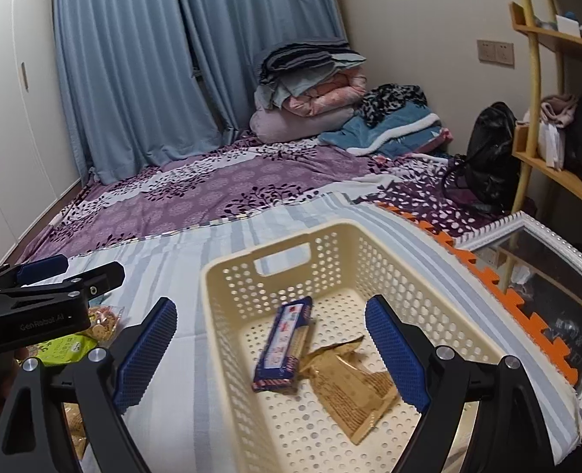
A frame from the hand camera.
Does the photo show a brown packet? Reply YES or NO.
YES.
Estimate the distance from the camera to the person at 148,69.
There isn't a person in this view.
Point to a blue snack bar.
283,343
